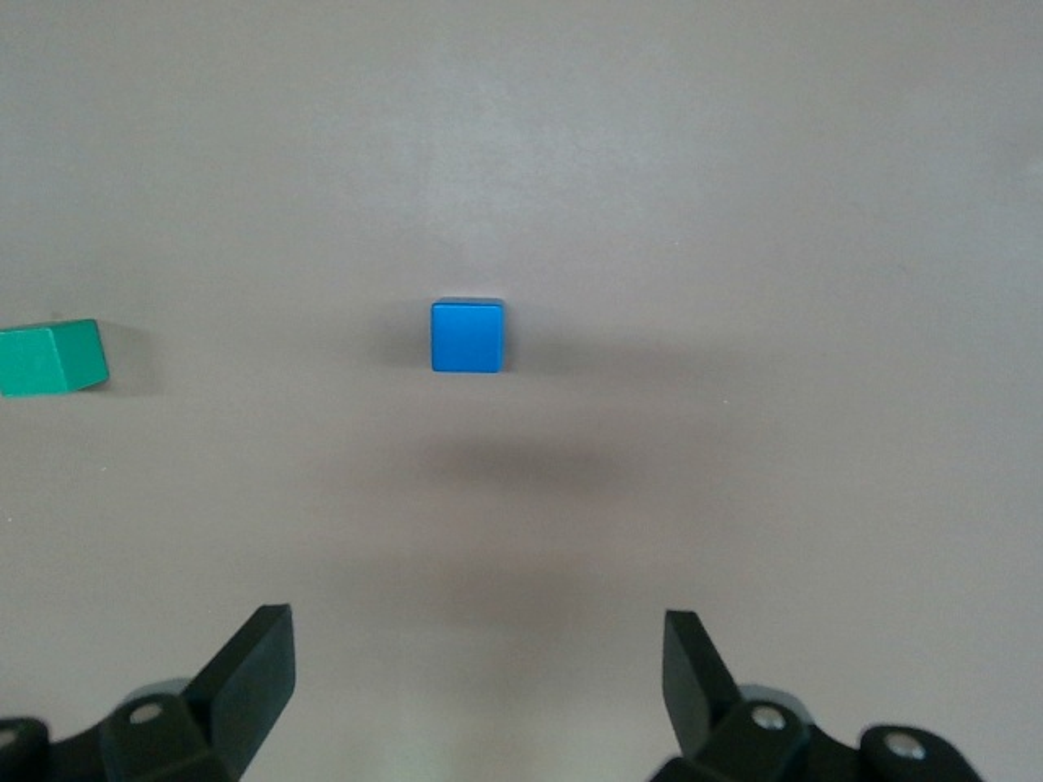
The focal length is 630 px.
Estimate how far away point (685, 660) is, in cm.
12.7
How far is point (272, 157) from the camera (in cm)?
46.4
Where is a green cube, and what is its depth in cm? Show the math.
Position in the image: (49, 357)
Opposite edges: (47, 325), (56, 394)
Size in pixels = sqrt((56 - 47)^2 + (394 - 325)^2) = 70 px
Real size ≈ 5.1 cm
Depth = focal length * real size / size in pixels = 630 * 5.1 / 70 = 45.9 cm
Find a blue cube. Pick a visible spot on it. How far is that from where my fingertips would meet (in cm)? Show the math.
Where the fingertips would meet: at (484, 623), depth ≈ 16.4 cm
Blue cube: at (470, 338), depth ≈ 44.8 cm
Forward = object depth - fingertip depth = 44.8 - 16.4 = 28.4 cm
Right of the fingertips ≈ -2.9 cm
Down from the fingertips ≈ -9.9 cm
Straight-line distance = sqrt(forward^2 + right^2 + down^2) = sqrt(28.4^2 + (-2.9)^2 + (-9.9)^2) = 30.2 cm
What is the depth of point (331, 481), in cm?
52.5
